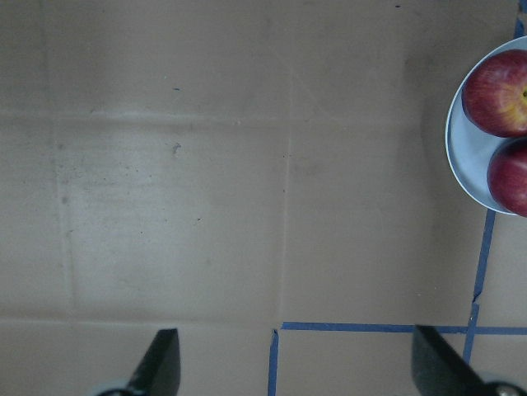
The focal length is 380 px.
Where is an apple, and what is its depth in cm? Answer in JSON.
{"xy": [495, 88], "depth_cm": 33.6}
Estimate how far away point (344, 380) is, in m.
0.473
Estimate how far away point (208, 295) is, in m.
0.449
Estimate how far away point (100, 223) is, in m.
0.431
